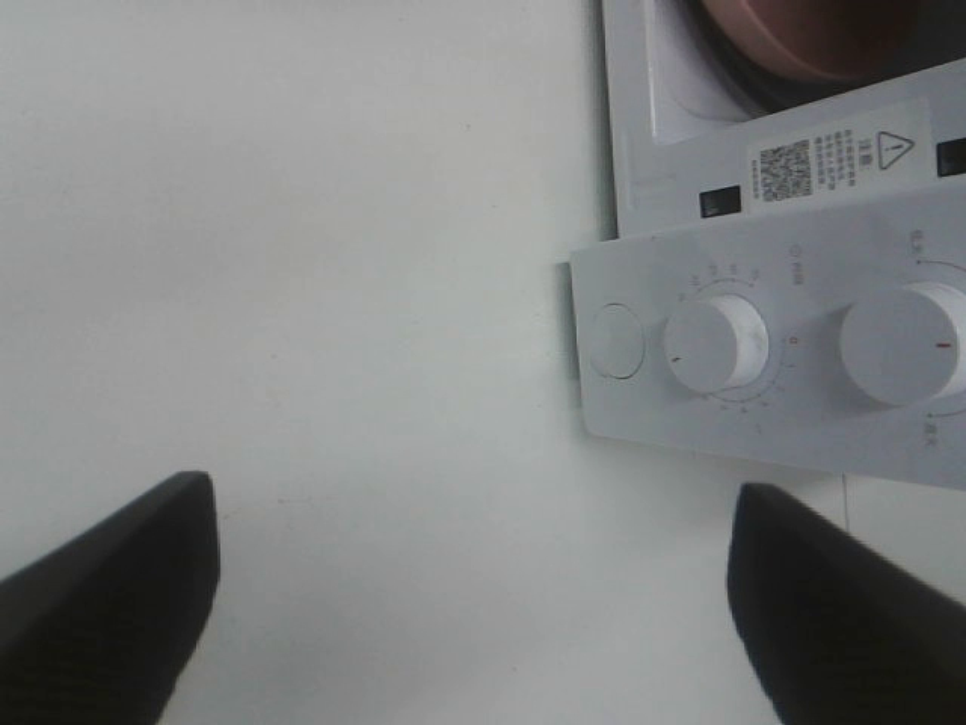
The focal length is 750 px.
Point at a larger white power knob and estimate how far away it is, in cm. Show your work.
Pixel: (900, 343)
Edge pixels: (903, 287), (903, 404)
Apparent span = 404 - 287 = 117 px
True span ≈ 3.6 cm
Distance from the camera = focal length × true span / apparent span = 750 × 3.6 / 117 = 23.1 cm
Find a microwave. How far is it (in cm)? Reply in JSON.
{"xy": [770, 316], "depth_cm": 28.2}
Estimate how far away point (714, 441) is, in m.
0.317
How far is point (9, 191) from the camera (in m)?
0.262
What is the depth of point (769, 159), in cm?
28.9
